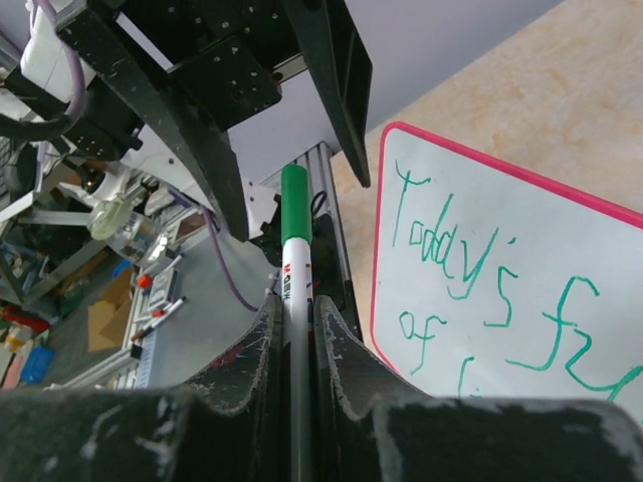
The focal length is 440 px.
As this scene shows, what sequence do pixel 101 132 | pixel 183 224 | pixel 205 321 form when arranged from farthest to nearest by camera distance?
pixel 183 224
pixel 205 321
pixel 101 132

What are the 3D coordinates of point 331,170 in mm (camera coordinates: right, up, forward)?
(18, 136, 840)

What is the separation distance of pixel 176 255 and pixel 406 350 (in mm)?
720

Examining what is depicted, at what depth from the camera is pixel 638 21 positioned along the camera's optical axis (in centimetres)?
57.5

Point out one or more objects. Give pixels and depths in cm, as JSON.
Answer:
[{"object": "marker", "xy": [294, 231], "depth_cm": 16.2}]

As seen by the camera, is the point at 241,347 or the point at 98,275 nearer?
the point at 241,347

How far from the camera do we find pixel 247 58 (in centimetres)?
22.2

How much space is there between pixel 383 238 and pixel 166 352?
1.929 feet

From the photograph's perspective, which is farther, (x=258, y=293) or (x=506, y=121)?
(x=258, y=293)

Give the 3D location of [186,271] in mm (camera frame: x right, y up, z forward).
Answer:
(-307, -69, 979)

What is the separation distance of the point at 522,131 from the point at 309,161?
41.9 cm

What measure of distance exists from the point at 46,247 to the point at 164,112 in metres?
3.90

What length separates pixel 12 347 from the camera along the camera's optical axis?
12.010 feet

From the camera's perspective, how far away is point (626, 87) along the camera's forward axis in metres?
0.54

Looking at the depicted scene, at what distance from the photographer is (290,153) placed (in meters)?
0.92

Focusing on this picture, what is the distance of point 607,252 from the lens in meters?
0.24

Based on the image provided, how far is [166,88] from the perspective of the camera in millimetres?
207

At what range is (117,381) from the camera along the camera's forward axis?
914mm
